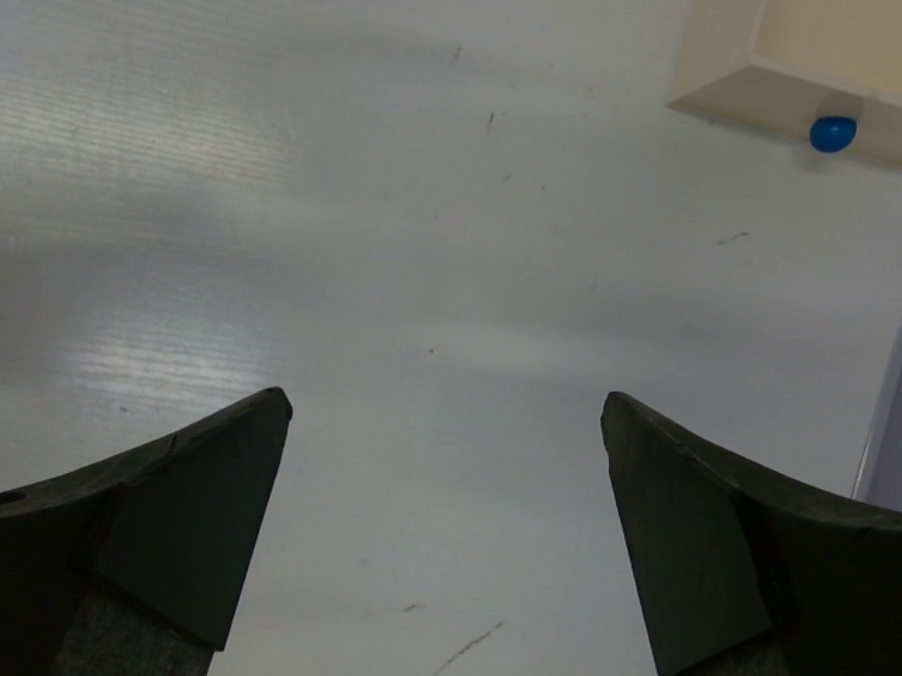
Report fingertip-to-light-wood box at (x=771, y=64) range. 0.195 m
